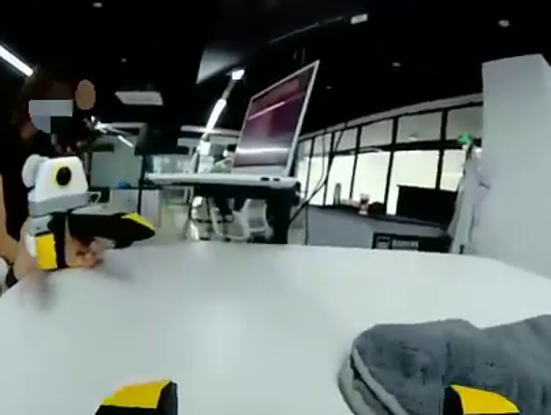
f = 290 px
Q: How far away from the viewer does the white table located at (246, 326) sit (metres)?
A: 0.224 m
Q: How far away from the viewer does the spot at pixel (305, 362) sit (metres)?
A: 0.176 m
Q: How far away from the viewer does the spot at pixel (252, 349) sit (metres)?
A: 0.187 m
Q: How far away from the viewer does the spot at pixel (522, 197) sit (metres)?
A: 1.821 m
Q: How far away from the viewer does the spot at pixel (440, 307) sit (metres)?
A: 0.300 m
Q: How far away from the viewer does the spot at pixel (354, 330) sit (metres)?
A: 0.232 m
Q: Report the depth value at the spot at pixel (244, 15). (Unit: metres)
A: 0.675 m
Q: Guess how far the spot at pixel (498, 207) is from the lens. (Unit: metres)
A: 2.025 m
